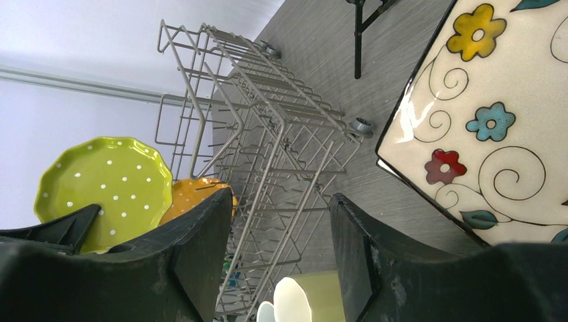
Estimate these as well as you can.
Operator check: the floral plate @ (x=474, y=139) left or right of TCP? Should be right.
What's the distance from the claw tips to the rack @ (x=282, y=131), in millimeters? 151 millimeters, roughly.
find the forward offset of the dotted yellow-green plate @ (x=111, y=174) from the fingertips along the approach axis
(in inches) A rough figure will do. Around 8 inches forward.
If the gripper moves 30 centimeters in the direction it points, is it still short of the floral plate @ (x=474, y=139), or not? no
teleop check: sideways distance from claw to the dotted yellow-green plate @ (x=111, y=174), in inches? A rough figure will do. Probably 11 inches left.
